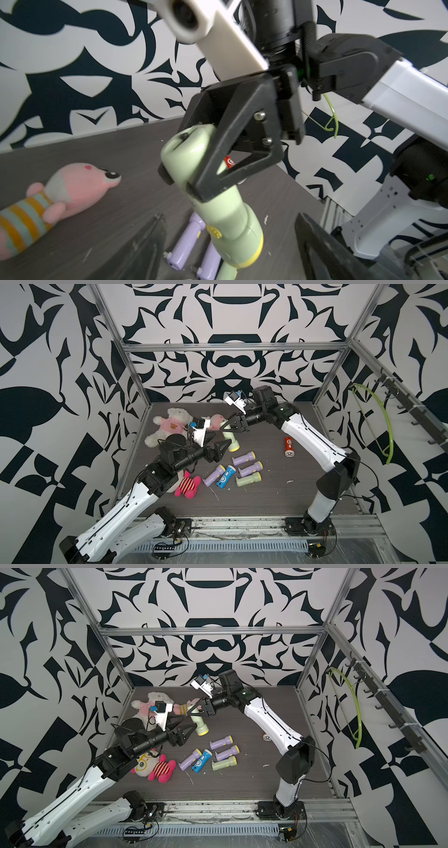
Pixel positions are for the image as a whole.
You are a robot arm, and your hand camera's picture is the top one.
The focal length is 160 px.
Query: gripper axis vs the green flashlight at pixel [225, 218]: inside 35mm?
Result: yes
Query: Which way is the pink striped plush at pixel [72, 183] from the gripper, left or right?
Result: left
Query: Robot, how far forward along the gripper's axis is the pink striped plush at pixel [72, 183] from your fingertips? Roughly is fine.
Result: 0.18m
